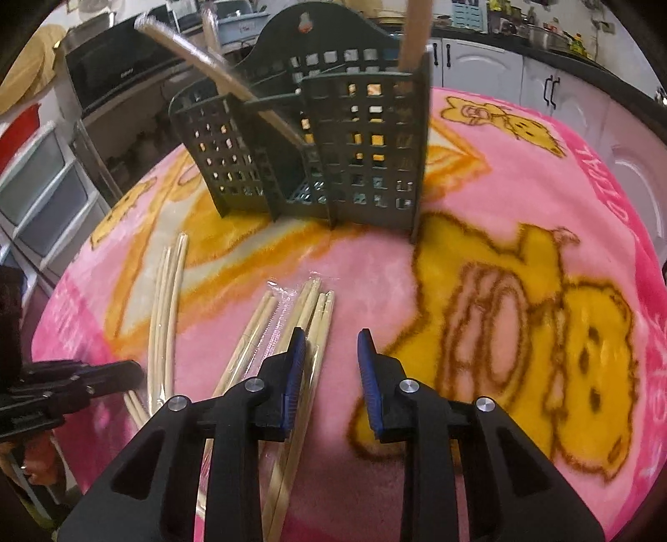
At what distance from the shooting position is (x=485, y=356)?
0.364 ft

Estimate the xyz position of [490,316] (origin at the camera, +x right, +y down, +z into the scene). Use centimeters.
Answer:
(8.9, 2.4, 12.3)

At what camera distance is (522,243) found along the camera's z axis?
14.4 cm

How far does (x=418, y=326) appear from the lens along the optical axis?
0.423ft

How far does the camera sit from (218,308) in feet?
0.511

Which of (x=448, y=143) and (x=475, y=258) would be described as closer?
(x=475, y=258)

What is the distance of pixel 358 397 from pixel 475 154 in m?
0.258

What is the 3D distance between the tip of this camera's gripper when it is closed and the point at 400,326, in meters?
0.037

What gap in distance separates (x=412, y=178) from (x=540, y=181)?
0.594ft

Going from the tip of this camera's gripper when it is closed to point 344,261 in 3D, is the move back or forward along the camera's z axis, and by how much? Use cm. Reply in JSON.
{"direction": "forward", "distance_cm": 3.3}

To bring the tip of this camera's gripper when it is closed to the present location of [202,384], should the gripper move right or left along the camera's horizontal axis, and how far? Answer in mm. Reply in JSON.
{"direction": "left", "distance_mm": 76}

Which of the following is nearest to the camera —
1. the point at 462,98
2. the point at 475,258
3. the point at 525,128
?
the point at 475,258

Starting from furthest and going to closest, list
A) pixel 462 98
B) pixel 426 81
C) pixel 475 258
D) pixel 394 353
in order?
pixel 462 98, pixel 475 258, pixel 394 353, pixel 426 81

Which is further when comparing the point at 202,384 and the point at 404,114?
the point at 202,384

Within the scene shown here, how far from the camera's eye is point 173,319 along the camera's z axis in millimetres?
153

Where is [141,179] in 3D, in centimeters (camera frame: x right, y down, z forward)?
(-35.2, -17.5, 35.6)

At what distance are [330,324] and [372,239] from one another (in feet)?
0.216

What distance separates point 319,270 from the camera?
16.1 cm

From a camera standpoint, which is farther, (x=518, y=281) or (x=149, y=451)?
(x=518, y=281)

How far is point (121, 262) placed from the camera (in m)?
0.214

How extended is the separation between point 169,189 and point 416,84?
330 millimetres

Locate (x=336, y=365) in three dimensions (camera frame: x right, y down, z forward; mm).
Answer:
(3, 46, 124)

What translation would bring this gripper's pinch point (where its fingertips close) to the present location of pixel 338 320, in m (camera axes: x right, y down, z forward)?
(0.003, -0.011, 0.009)

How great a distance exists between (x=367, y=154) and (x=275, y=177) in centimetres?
7.0

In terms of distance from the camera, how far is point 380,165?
0.440 ft

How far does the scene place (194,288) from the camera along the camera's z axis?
0.170 meters

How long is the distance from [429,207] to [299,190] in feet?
0.329
